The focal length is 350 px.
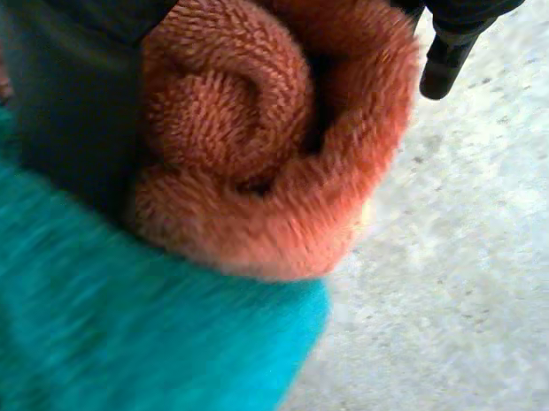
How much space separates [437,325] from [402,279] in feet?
0.318

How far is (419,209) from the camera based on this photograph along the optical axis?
0.529 m

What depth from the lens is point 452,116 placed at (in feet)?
1.650

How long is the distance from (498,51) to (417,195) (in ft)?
0.750

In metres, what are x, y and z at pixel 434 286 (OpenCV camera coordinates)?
(0.251, 0.128, 0.548)

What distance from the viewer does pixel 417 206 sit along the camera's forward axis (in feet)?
1.736

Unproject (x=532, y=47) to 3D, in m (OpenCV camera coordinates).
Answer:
(0.359, -0.220, 0.479)

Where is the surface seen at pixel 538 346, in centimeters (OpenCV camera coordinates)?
(41.8, 22.3, 54.9)

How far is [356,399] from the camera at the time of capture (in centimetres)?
58.9

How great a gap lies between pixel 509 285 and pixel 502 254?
0.171 ft

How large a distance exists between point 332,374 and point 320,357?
3.6 cm

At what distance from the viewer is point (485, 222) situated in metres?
0.524

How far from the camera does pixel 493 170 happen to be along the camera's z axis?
0.511 m

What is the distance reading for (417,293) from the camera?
0.552 m

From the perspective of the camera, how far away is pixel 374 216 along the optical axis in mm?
537

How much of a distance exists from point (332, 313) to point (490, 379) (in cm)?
27.8

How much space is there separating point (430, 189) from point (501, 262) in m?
0.159

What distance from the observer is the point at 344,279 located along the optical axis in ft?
1.831
